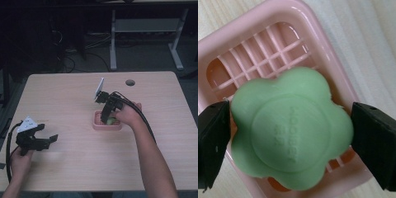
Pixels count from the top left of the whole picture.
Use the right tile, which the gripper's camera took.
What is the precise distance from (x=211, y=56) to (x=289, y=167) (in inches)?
2.95

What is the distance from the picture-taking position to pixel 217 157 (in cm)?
7.2

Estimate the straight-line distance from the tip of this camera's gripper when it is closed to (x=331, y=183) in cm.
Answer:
5.5

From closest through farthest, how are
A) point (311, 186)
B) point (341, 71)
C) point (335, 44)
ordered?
point (311, 186) < point (341, 71) < point (335, 44)

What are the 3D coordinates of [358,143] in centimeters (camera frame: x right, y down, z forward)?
(2.9, 2.2, 9.1)

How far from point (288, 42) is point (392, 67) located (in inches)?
3.11

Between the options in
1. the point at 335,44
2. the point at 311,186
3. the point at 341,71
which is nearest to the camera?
the point at 311,186

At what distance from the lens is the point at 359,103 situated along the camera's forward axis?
0.103 meters

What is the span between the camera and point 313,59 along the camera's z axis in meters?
0.112

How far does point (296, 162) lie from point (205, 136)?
4.5cm

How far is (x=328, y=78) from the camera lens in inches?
4.26

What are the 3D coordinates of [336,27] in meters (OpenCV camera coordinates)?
(0.028, -0.050, 0.131)

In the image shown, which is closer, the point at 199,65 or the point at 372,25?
the point at 199,65

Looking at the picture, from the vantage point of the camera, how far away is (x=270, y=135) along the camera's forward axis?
85 millimetres

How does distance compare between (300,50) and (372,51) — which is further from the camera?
(372,51)

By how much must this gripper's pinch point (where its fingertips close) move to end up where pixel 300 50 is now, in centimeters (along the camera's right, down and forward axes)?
(0.9, -3.7, 0.4)

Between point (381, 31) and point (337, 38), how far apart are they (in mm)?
30

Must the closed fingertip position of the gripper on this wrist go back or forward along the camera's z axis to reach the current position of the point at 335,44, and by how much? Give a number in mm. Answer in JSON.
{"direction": "forward", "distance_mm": 21}

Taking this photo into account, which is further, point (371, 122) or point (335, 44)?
point (335, 44)

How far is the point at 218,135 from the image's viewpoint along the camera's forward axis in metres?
0.073

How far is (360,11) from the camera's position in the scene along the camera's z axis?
0.131 meters

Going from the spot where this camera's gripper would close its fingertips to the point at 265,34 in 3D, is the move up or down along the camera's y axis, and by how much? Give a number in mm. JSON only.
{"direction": "up", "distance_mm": 47}

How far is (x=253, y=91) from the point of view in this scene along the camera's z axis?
0.236ft

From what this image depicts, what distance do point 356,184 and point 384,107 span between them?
6.1cm

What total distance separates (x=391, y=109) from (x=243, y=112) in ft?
0.384

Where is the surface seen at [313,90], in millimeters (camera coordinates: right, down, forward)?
(6, -3, 74)

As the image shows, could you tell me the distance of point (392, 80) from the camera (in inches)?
5.55
